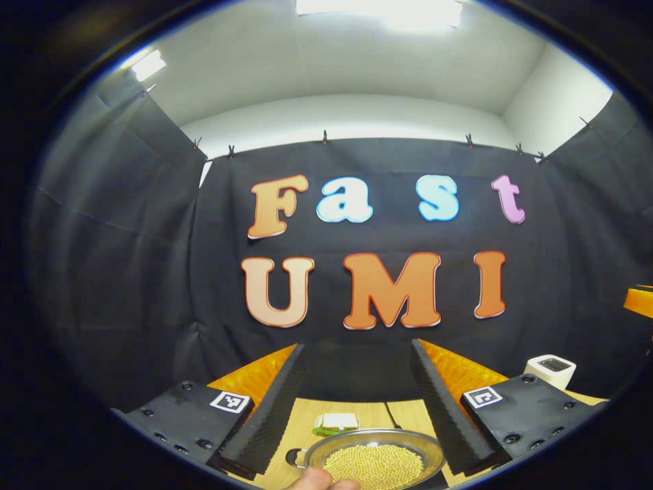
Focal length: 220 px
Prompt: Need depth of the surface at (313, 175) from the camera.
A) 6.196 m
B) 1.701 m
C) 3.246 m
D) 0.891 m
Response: D

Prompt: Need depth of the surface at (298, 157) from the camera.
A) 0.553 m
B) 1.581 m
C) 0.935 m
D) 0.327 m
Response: C

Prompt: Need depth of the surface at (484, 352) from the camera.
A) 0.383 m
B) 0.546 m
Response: B

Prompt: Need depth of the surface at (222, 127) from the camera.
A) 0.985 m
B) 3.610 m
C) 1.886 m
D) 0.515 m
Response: C

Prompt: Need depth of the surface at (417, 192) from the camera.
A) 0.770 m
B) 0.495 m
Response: A

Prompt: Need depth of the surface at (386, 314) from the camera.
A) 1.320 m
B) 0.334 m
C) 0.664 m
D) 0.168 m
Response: C

